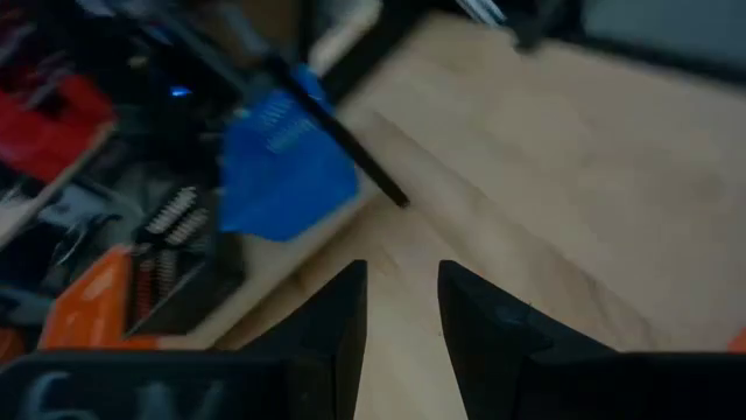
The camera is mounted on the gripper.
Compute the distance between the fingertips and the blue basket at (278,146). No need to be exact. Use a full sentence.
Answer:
The distance separating the blue basket at (278,146) from the fingertips is 35 centimeters.
